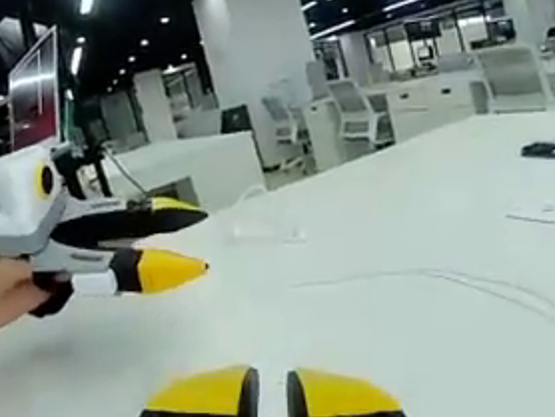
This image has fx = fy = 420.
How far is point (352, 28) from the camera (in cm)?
530.4
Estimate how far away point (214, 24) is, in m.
4.651
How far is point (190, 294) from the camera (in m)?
0.399
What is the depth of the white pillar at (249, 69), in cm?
492.6
